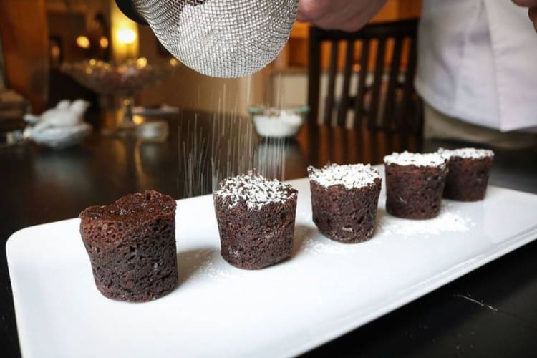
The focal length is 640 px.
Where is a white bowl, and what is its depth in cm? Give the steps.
Location: (278, 121)
Edge pixels: (252, 121), (305, 119)
Span in pixels = sqrt((305 - 252)^2 + (121 - 119)^2) = 53 px
Real span ≈ 10.4 cm
Distance from the camera = focal length * real span / span in pixels = 640 * 10.4 / 53 = 125.6 cm
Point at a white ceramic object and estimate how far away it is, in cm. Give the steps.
Location: (59, 124)
Edge pixels: (24, 135), (83, 117)
Span in pixels = sqrt((83 - 24)^2 + (135 - 117)^2) = 62 px
Real span ≈ 11.5 cm
Distance from the camera = focal length * real span / span in pixels = 640 * 11.5 / 62 = 118.7 cm
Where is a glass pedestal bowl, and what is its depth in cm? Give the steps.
Location: (120, 80)
Edge pixels: (61, 70), (167, 76)
Span in pixels = sqrt((167 - 61)^2 + (76 - 70)^2) = 106 px
Real span ≈ 22.9 cm
Distance from the camera = focal length * real span / span in pixels = 640 * 22.9 / 106 = 138.3 cm
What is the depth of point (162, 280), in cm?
70.5
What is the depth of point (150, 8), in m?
0.720
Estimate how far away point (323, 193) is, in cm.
81.8
